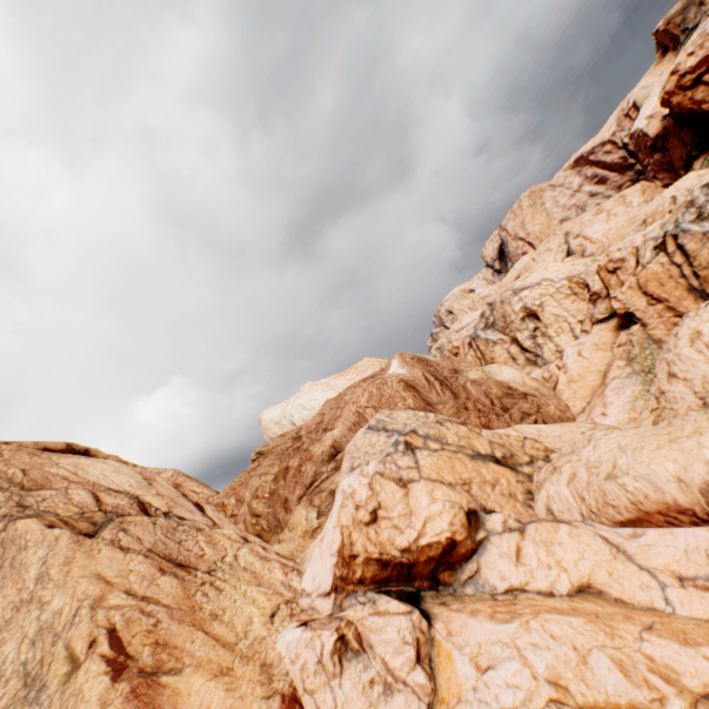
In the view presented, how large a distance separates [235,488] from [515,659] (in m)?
16.7

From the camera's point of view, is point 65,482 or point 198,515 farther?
point 198,515

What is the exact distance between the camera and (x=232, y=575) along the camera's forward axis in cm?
1263

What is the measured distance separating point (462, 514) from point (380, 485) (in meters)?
2.89

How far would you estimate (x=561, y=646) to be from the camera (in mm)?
7654

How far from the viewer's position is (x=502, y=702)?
285 inches

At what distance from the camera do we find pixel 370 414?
20.4 meters

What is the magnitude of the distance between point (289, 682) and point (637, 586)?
8903 millimetres

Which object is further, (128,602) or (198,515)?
(198,515)

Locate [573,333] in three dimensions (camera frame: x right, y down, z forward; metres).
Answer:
(24.36, -2.31, 41.31)

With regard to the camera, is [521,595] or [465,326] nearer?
[521,595]

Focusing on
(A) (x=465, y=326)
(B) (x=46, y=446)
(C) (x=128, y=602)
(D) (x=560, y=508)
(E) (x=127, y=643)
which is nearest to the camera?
(E) (x=127, y=643)

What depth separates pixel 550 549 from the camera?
10215 millimetres

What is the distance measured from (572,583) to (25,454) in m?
21.0

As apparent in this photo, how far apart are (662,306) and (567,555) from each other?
2286 centimetres

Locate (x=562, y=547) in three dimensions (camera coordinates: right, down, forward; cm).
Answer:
(571, 528, 1012)

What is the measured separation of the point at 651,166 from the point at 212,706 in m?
84.9

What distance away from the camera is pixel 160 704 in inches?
305

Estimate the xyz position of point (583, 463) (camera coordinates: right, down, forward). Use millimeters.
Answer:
(7491, 3571, 12065)

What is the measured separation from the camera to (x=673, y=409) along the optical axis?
11.2m

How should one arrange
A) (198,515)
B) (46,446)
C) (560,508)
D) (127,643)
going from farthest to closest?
(46,446) → (198,515) → (560,508) → (127,643)

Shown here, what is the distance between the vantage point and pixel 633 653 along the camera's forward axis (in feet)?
23.5

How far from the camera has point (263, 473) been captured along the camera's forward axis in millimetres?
20351
